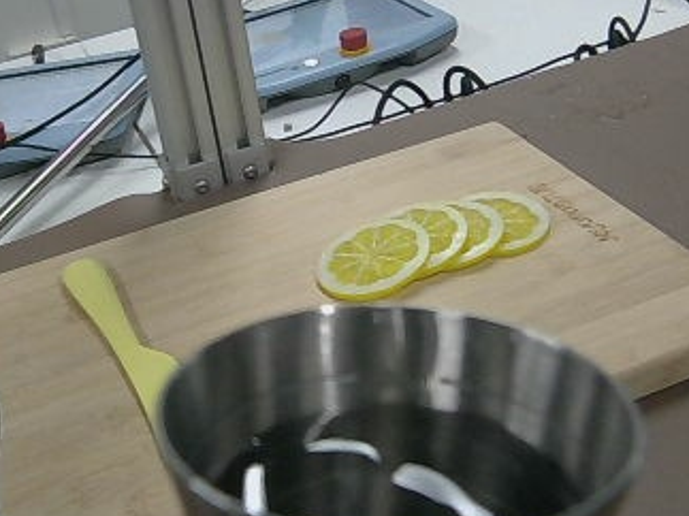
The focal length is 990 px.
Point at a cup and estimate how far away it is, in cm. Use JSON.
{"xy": [404, 480], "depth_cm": 12.5}
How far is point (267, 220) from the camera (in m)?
0.554
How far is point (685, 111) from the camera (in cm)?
63.1
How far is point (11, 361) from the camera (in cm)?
47.4
